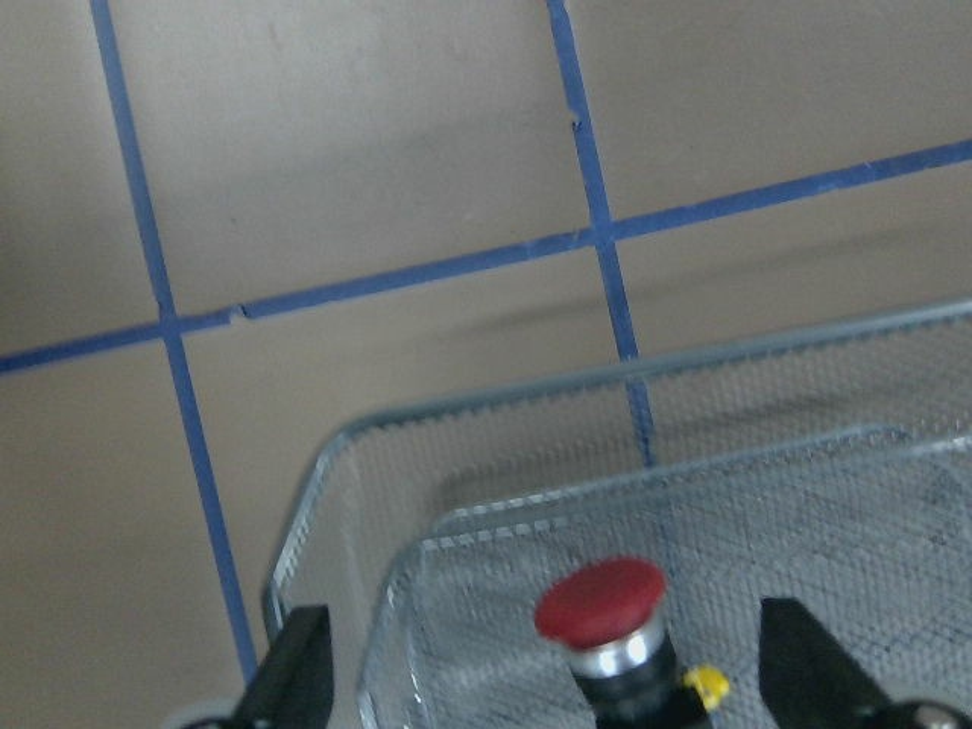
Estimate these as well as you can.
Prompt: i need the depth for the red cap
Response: roughly 216 mm

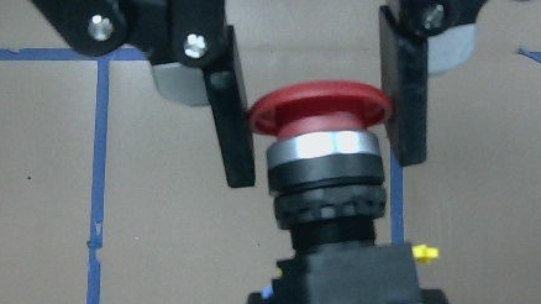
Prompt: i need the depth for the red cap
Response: roughly 154 mm

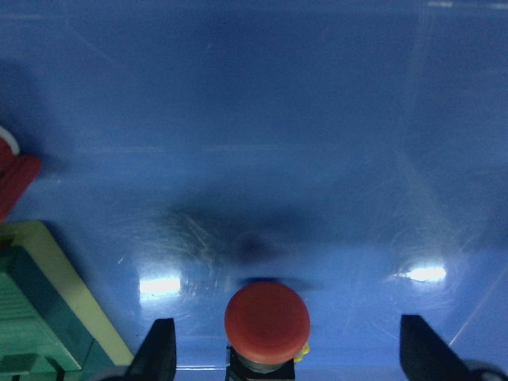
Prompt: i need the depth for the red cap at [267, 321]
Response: roughly 160 mm

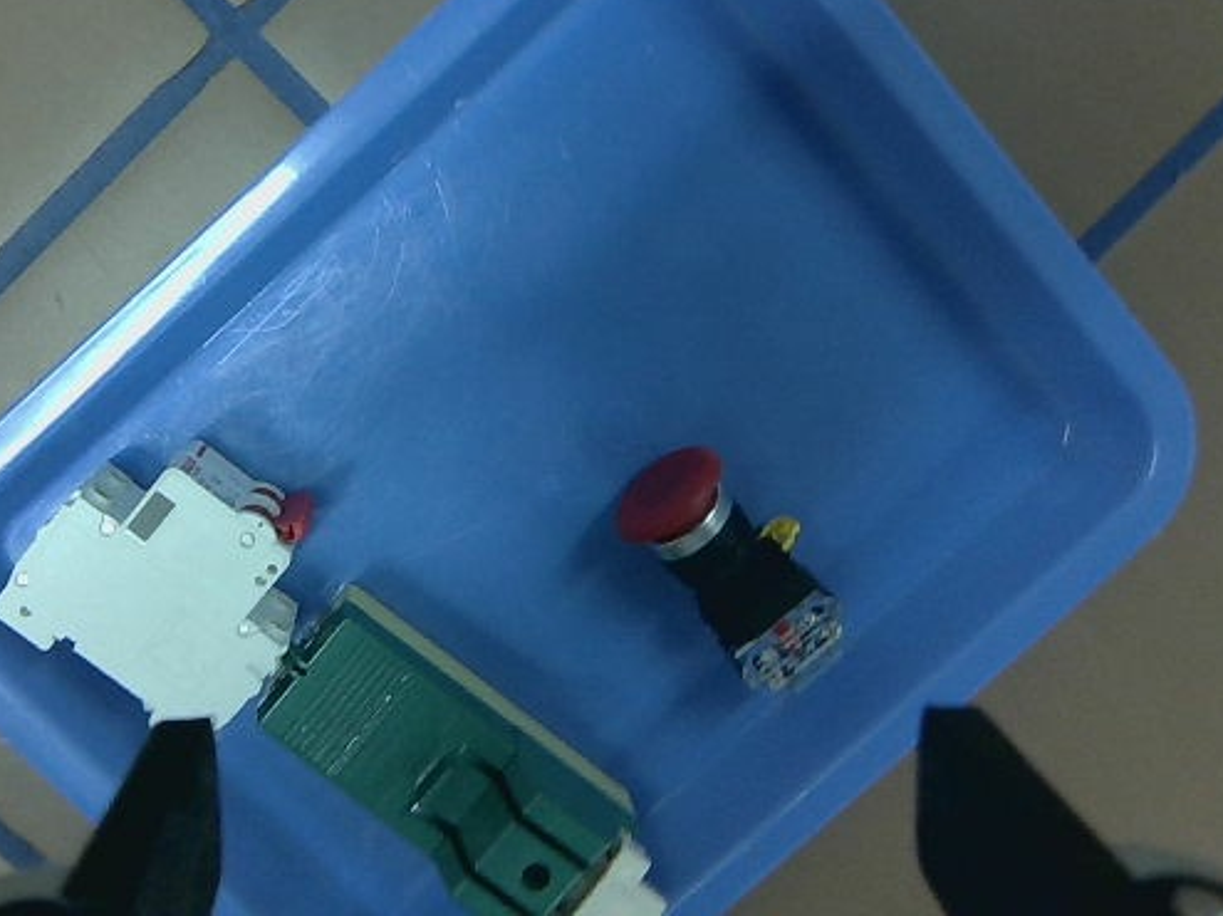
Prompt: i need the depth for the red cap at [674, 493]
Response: roughly 343 mm

